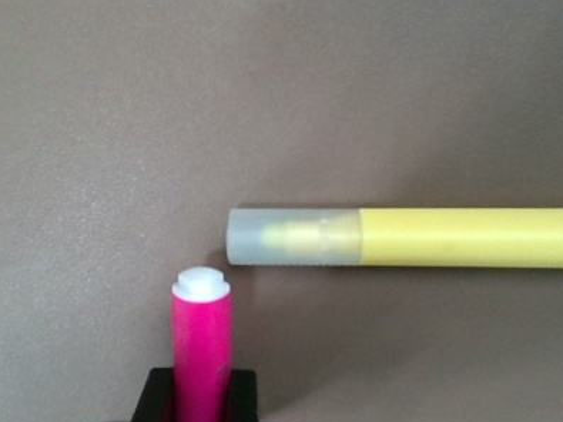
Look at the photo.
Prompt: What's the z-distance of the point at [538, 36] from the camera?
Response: Approx. 5.9 inches.

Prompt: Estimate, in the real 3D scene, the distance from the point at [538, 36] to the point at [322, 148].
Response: Approx. 2.5 inches.

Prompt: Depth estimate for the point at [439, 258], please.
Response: Approx. 6.0 inches.

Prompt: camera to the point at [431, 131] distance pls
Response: Approx. 6.1 inches.

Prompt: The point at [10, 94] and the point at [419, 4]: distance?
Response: Approx. 4.6 inches.

